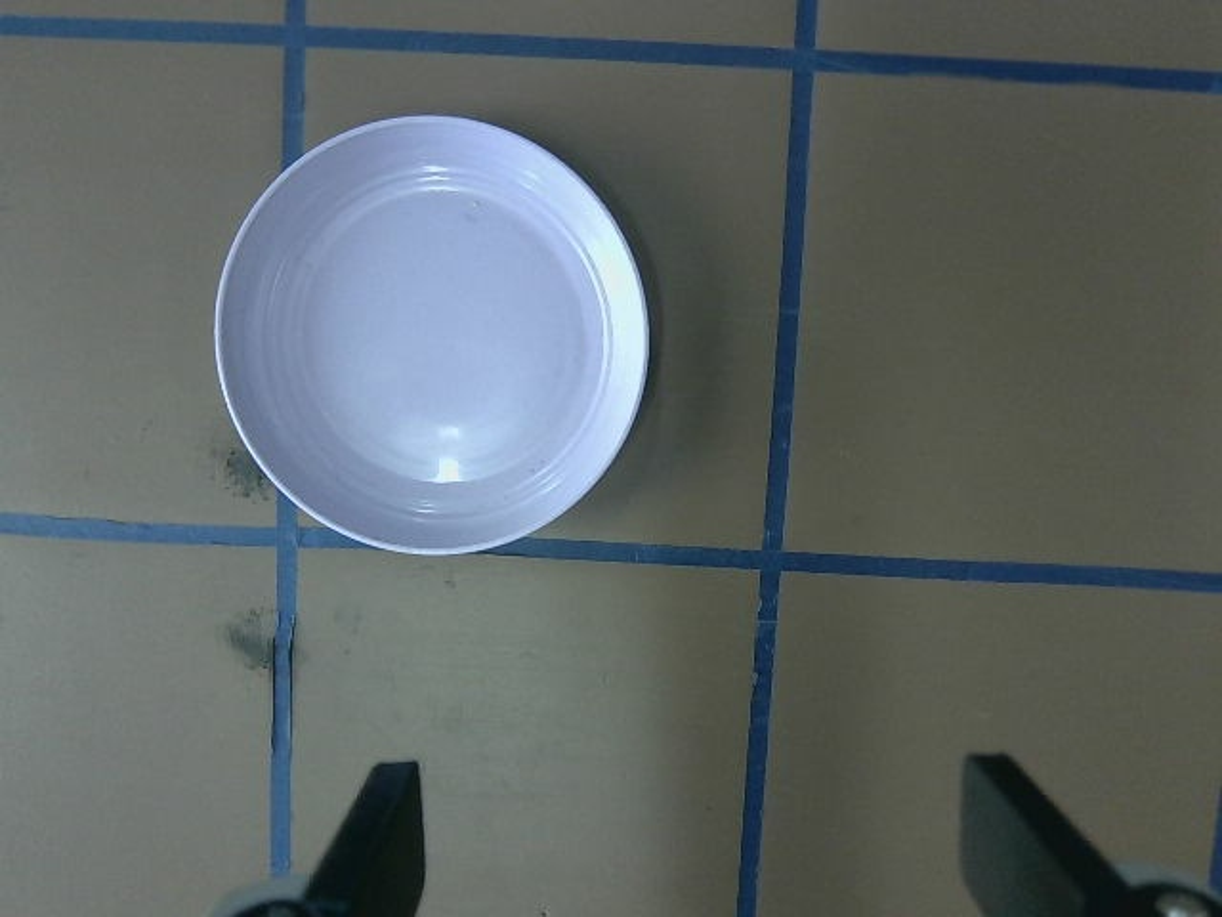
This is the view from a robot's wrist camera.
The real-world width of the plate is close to 7.8 inches.
